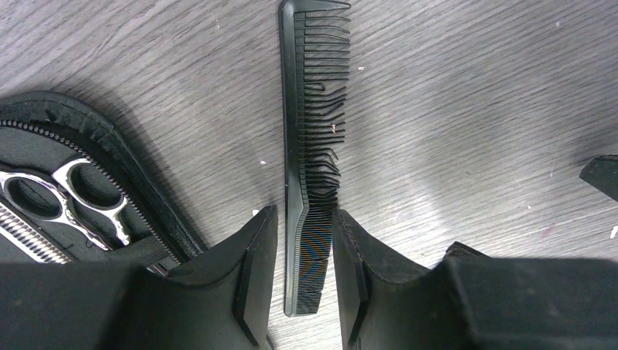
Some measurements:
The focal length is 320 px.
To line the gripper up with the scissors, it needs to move four inches left.
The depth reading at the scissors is five inches.
